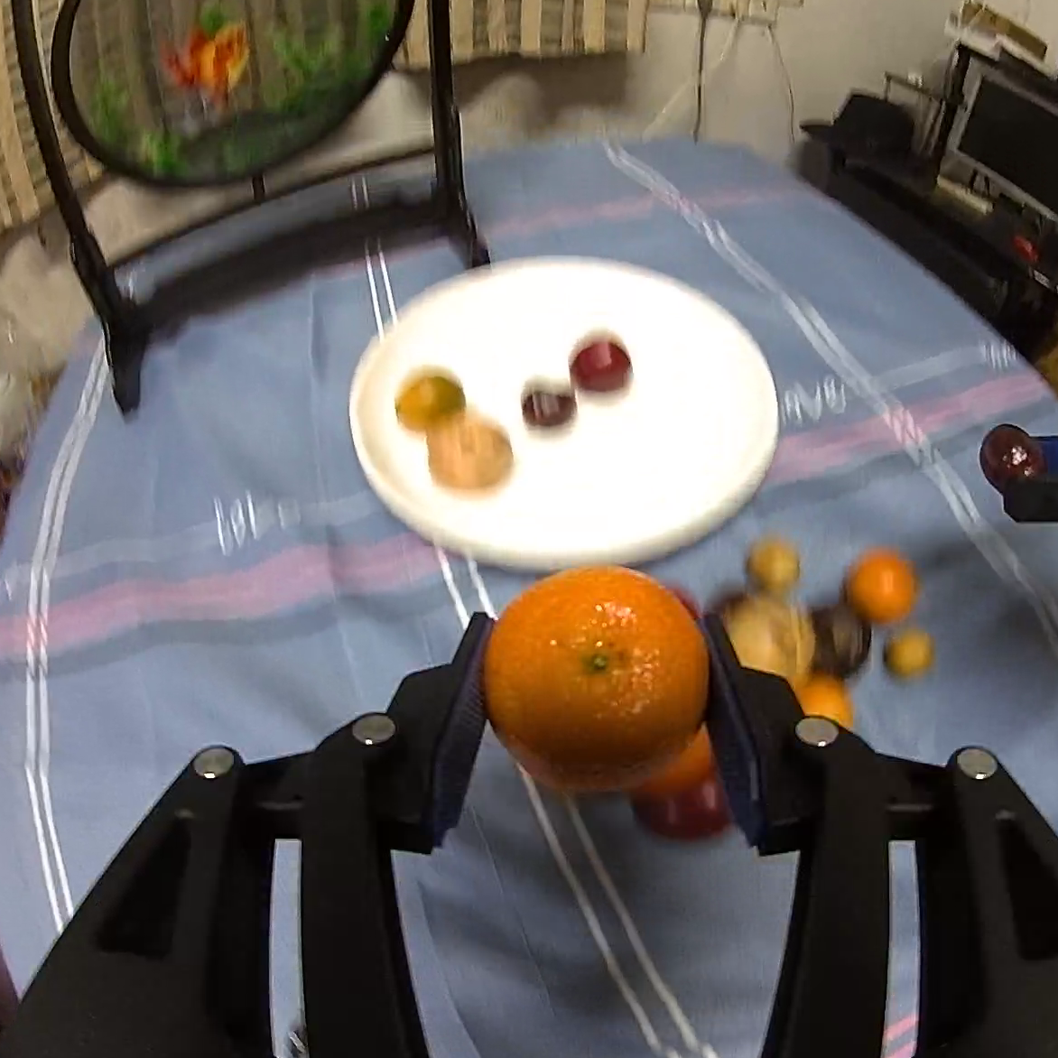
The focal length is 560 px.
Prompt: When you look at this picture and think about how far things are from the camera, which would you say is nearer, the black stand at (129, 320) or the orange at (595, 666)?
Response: the orange

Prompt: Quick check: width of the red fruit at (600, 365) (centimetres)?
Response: approximately 3.7cm

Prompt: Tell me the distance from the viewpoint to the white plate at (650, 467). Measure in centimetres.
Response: approximately 32.0cm

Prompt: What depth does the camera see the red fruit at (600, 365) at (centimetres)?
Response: approximately 32.9cm

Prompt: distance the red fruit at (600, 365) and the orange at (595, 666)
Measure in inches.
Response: approximately 10.2in

